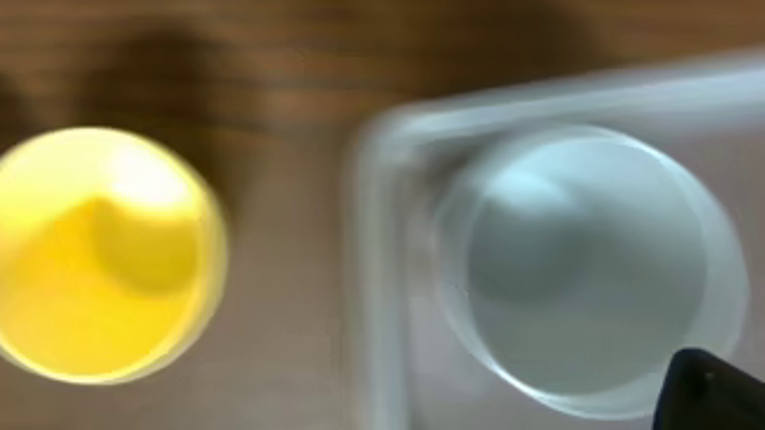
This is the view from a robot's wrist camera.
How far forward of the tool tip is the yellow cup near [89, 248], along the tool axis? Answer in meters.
0.181 meters along the approach axis.

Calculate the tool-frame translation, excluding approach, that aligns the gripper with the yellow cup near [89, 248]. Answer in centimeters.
Move the gripper 7.9 centimeters to the left and 10.9 centimeters down.

